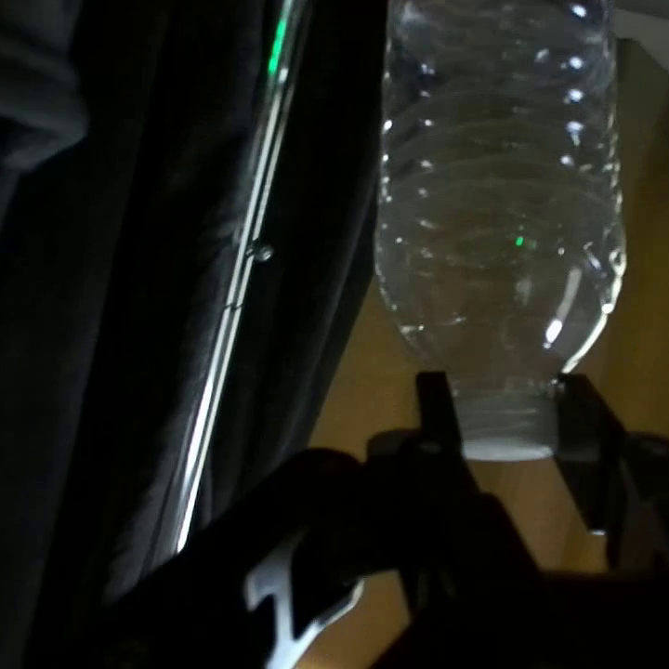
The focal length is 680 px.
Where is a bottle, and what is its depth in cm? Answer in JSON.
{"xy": [501, 254], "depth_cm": 15.4}
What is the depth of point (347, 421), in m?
0.925
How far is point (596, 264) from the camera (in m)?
0.159
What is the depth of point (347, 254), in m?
0.336
